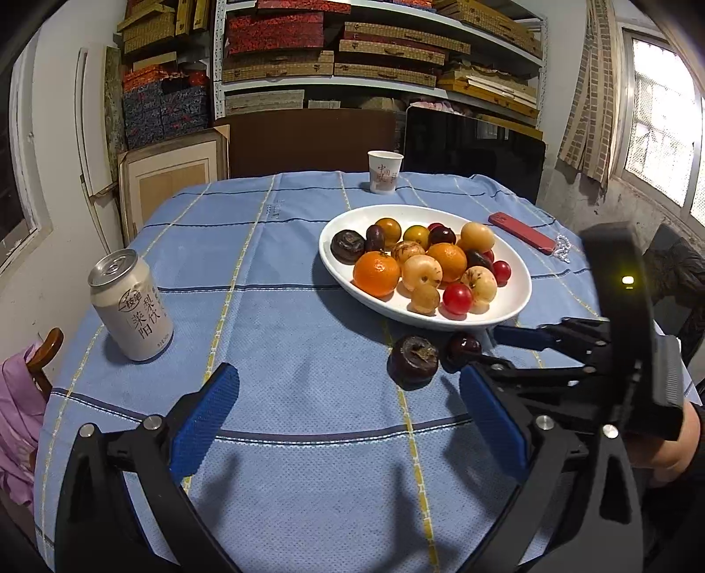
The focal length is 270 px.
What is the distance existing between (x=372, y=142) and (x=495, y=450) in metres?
1.390

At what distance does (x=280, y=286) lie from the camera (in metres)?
0.289

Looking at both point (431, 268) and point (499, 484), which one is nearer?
point (499, 484)

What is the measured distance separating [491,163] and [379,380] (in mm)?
1537

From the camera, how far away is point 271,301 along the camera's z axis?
0.888 feet

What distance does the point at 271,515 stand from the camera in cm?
12.0

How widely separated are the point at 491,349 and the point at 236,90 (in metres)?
1.436

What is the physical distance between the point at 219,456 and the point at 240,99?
1422mm

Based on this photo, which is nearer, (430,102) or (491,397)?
(491,397)

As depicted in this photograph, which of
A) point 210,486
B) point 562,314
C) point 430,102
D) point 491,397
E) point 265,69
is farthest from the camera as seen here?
point 430,102

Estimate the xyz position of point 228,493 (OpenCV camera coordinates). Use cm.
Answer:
(-7.8, 13.2, 12.7)

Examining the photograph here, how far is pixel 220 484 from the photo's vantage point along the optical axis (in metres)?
0.130

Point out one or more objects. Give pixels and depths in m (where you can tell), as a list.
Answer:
- paper cup [384, 172]: 0.497 m
- white plate [335, 265]
- red phone [522, 232]: 0.439 m

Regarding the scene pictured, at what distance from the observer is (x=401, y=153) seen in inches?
50.11

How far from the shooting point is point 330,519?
122mm

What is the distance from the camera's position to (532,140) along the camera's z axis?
1.183 meters

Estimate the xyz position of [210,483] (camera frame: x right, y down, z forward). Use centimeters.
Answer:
(-9.2, 12.9, 12.9)

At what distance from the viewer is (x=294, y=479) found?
0.142 m
